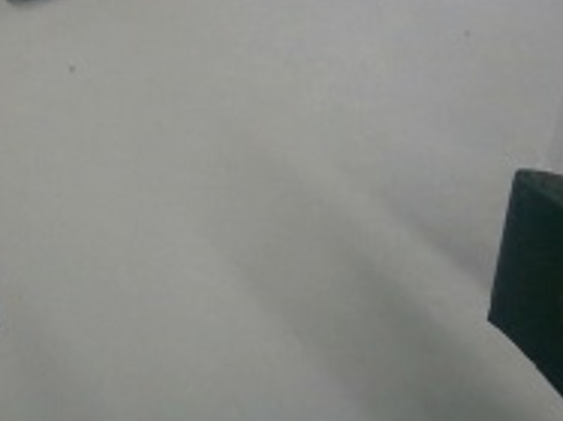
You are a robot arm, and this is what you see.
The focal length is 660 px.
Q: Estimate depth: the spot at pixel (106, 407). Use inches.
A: Around 5.9 inches.
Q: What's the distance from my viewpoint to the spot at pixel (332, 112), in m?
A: Around 0.170 meters.
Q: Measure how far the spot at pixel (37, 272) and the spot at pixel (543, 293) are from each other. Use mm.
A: Around 125 millimeters.
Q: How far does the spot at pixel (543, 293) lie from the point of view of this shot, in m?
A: Around 0.095 meters.
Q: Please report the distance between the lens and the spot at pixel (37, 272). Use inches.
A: Around 6.6 inches.
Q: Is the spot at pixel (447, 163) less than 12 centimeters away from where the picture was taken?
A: No.
